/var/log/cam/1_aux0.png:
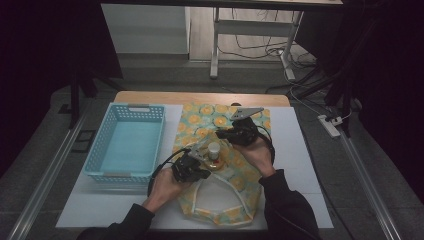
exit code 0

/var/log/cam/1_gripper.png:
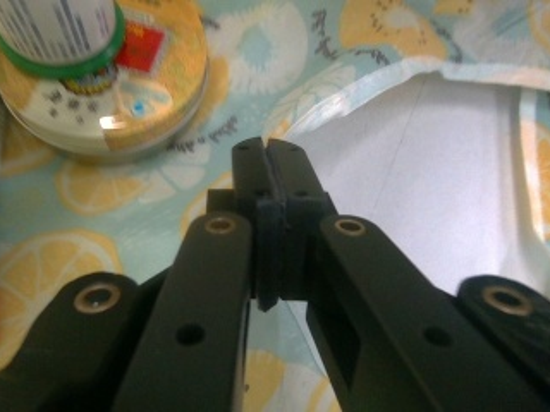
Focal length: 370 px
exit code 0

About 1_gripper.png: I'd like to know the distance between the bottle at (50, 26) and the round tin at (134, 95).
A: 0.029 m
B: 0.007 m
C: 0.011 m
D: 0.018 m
A
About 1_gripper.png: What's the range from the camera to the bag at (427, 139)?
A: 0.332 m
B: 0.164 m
B
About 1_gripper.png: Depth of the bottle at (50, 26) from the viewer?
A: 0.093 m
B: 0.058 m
A
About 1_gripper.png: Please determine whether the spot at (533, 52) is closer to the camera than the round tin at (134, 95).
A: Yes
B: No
B
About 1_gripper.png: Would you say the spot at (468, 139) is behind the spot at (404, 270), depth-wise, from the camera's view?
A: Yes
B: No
A
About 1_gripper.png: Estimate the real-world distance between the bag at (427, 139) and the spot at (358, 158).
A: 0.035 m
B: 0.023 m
A
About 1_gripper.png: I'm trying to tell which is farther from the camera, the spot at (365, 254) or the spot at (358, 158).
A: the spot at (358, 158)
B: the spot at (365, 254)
A
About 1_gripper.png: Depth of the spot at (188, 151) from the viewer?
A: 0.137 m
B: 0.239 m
A
